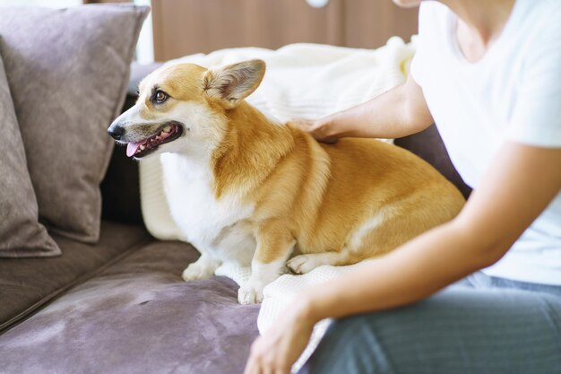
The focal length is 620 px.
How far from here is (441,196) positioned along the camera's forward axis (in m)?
1.43

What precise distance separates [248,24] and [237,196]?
1.09m

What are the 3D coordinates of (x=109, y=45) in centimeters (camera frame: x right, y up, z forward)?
(-45, 38, 166)

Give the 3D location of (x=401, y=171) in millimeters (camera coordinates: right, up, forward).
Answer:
(282, 36, 1463)

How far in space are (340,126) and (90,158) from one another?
664 mm

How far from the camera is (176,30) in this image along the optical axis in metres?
2.32

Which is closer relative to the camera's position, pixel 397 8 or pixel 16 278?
pixel 16 278

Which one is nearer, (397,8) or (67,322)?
(67,322)

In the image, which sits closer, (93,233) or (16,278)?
(16,278)

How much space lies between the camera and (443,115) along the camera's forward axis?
96cm

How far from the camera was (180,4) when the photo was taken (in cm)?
229

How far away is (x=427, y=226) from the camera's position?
1.41 metres

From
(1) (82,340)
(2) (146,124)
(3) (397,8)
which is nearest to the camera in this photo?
(1) (82,340)

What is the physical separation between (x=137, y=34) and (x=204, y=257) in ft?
2.18

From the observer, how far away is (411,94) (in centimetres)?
121

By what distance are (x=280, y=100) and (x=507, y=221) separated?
1.05m

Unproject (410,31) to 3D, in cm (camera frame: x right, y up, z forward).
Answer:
(45, 54, 216)

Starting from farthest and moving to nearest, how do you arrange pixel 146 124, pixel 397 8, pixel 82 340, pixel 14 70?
1. pixel 397 8
2. pixel 14 70
3. pixel 146 124
4. pixel 82 340

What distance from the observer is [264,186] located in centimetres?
136

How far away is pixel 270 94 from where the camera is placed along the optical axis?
5.53 ft

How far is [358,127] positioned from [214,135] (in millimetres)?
314

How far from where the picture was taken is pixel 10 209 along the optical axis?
55.9 inches

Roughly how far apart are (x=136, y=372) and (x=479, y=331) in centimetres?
55
